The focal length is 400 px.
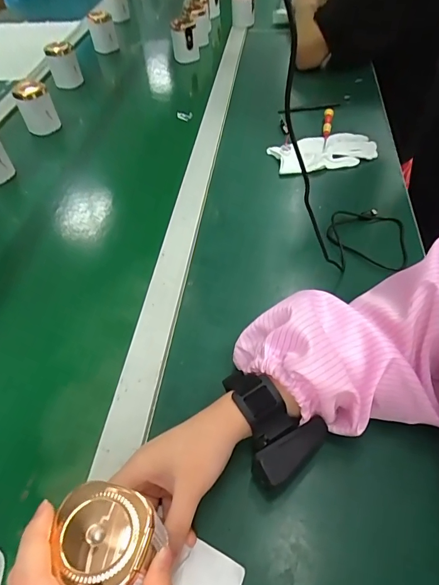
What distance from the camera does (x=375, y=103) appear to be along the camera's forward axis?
0.715 meters

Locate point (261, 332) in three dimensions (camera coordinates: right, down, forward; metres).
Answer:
(0.039, 0.038, 0.363)

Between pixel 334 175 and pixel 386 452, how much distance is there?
43.5 cm

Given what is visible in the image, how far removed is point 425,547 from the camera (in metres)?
0.292

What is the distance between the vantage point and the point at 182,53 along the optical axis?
951 millimetres

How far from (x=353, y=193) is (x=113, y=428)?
46.2 centimetres

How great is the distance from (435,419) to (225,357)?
8.37 inches

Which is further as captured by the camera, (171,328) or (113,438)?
(171,328)

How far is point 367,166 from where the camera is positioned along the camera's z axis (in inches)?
25.30

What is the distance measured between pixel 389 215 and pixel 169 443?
436mm

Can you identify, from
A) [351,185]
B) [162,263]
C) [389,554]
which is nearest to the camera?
[389,554]

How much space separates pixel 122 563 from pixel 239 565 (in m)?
0.131

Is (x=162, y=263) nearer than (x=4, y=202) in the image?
Yes

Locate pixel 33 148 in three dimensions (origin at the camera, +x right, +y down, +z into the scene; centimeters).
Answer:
(-33.9, -25.9, 77.2)

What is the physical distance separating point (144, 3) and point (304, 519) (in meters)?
1.513

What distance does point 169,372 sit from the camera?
41.5 centimetres

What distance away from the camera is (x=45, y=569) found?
7.49 inches

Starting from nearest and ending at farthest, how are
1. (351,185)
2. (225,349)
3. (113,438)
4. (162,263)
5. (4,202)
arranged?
1. (113,438)
2. (225,349)
3. (162,263)
4. (351,185)
5. (4,202)

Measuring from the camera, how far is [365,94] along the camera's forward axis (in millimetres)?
761

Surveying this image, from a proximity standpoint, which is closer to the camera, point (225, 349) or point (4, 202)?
point (225, 349)

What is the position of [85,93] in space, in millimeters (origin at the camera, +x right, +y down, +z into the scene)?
(-300, -445, 959)

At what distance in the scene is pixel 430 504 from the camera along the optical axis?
0.307 meters

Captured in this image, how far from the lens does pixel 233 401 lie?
314 mm
